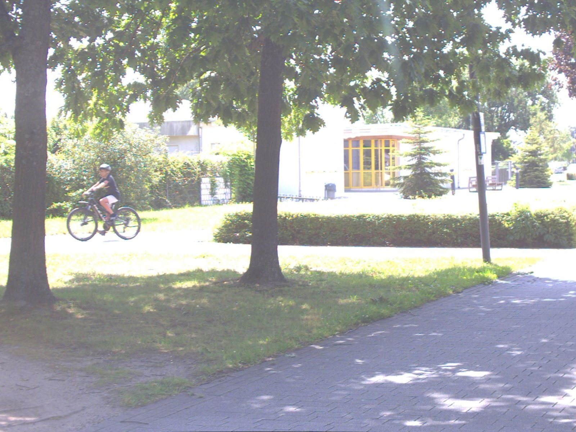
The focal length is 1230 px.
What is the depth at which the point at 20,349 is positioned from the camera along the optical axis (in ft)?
36.3

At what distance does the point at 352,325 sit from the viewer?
483 inches

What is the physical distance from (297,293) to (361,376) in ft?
17.3

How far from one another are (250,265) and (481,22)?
6470 millimetres

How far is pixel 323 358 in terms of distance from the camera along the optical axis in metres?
10.6

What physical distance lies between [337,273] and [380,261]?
1.67 meters

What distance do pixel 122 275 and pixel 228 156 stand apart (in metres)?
27.1

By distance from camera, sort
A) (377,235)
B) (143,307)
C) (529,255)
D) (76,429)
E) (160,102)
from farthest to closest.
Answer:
(377,235) → (529,255) → (160,102) → (143,307) → (76,429)

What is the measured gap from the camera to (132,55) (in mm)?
17029

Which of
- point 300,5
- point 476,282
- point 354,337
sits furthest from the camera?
point 476,282

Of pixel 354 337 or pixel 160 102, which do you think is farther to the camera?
pixel 160 102

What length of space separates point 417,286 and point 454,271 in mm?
2579

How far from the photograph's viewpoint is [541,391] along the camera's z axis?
8.63 metres

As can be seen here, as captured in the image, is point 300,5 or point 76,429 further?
point 300,5

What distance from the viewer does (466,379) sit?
30.4 ft

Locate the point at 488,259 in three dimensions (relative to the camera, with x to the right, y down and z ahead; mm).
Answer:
(3273, 704, 20188)

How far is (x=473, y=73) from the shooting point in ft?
59.3

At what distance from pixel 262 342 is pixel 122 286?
15.8ft

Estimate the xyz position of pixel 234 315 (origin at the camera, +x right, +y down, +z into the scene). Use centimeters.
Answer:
(-57, 105, 1308)

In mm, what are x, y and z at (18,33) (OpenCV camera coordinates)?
(-2925, -1975, 13357)

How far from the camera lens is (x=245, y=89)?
52.3 ft

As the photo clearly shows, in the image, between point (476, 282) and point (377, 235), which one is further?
point (377, 235)

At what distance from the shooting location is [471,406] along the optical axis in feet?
26.8
